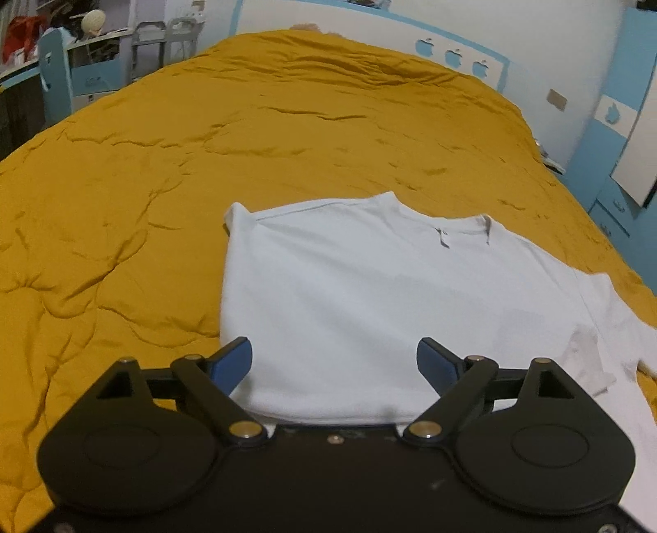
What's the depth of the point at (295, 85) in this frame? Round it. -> Approx. 87 cm.
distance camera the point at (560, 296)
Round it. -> Approx. 32 cm.
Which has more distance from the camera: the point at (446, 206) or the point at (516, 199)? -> The point at (516, 199).
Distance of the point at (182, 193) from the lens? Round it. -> Approx. 31 cm.
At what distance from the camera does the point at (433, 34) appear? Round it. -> Approx. 117 cm.
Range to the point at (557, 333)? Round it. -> Approx. 27 cm.
